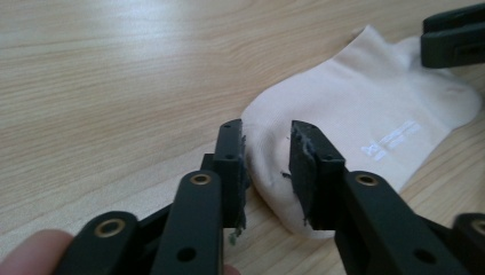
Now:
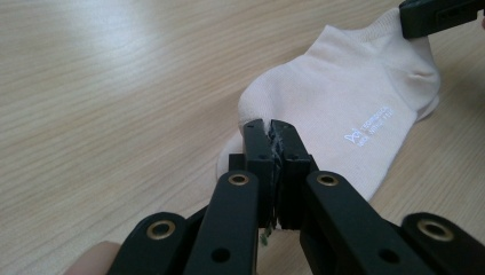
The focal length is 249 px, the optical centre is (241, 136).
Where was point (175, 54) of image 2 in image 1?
hidden
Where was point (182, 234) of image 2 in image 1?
on the gripper
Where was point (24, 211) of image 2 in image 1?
out of view
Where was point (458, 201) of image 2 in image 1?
out of view
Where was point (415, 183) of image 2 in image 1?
out of view
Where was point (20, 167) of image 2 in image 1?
out of view
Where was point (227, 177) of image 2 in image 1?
on the gripper
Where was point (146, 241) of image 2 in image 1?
on the gripper
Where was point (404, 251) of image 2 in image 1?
on the gripper
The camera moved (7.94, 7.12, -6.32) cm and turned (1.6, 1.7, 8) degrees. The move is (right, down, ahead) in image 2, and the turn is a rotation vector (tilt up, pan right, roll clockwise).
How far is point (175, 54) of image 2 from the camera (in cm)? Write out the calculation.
In image 1: hidden, so can't triangulate
Estimated depth ~ 18.9 cm
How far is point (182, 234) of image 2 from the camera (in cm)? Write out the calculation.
In image 1: it moves with the camera, so can't triangulate
Estimated depth ~ 5.8 cm
